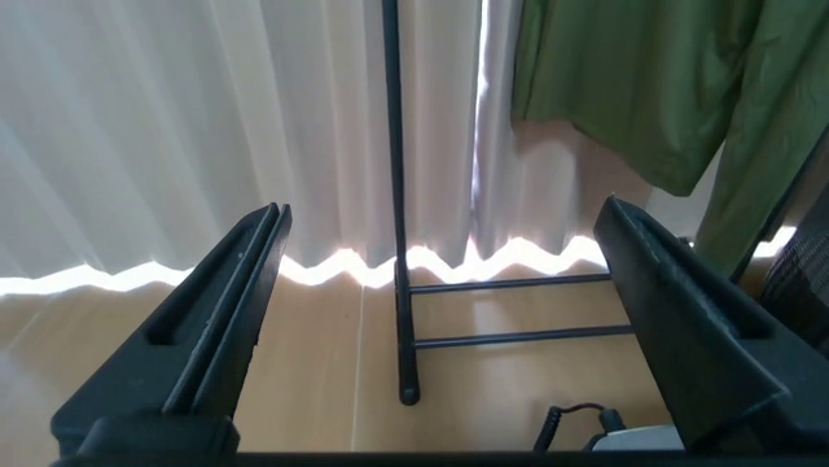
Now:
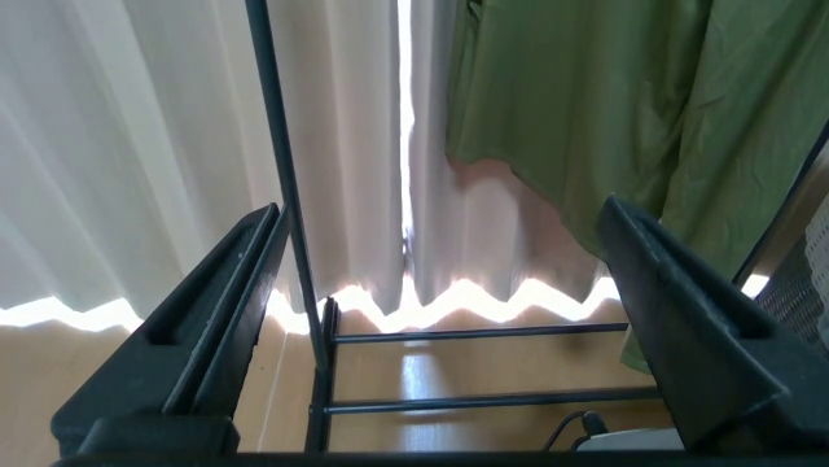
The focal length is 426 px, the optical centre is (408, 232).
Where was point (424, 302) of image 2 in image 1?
[484, 258]
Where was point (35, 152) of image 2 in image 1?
[157, 125]
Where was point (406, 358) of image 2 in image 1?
[474, 303]
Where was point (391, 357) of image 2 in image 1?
[462, 302]
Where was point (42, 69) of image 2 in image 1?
[174, 50]
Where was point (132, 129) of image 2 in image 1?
[241, 101]
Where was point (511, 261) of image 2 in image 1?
[565, 217]
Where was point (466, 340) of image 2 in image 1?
[526, 288]
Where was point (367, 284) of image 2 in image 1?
[433, 244]
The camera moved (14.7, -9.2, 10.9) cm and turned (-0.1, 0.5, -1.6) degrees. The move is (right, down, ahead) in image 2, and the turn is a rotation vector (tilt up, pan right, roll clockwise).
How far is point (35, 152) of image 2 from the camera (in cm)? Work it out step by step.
Match in image 1: (157, 125)
Lens distortion: small
Without the rotation = (157, 125) rotated by (0.1, -0.5, 1.6) degrees = (155, 117)
Shift in x = 155 - 35 = 120 px
Pixels from centre = 155 - 408 = -253 px
Depth = (focal length * move right - pixels from centre * move ahead) / shift = (426 * 14.7 - (-253) * 10.9) / 120 = (6262.2 - (-2757.7)) / 120 = 9019.9 / 120 = 75.2 cm
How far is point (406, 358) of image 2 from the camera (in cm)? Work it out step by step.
Match in image 1: (474, 303)
Lens distortion: small
Without the rotation = (474, 303) rotated by (0.1, -0.5, 1.6) degrees = (468, 304)
Shift in x = 468 - 406 = 62 px
Pixels from centre = 468 - 408 = 60 px
Depth = (focal length * move right - pixels from centre * move ahead) / shift = (426 * 14.7 - 60 * 10.9) / 62 = (6262.2 - 654) / 62 = 5608.2 / 62 = 90.5 cm
